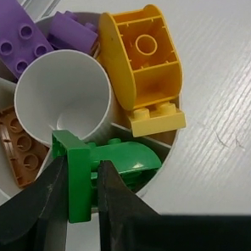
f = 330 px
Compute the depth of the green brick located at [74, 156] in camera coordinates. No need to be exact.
About 0.14 m.
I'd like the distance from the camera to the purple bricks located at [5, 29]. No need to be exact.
About 0.20 m.
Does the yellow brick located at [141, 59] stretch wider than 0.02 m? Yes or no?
Yes.
